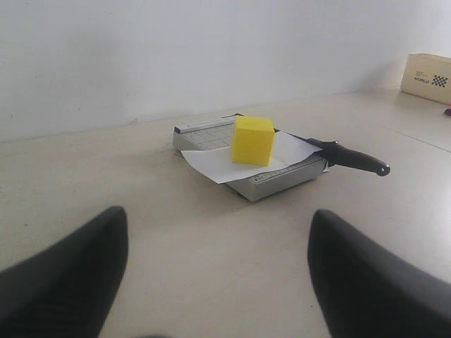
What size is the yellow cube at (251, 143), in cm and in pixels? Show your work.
Actual size ≈ 8.0 cm
Edge pixels: (249, 164), (255, 117)
Size in the image = √((255 - 249)² + (164 - 117)²) = 47 px
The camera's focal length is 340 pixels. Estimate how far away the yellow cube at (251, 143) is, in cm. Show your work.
Depth = focal length × actual size / size in the image = 340 × 8.0 / 47 = 57.9 cm
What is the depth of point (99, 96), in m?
0.675
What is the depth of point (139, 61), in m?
0.689
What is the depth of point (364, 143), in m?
0.784
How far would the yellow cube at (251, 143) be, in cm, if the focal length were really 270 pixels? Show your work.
Depth = focal length × actual size / size in the image = 270 × 8.0 / 47 = 46.0 cm
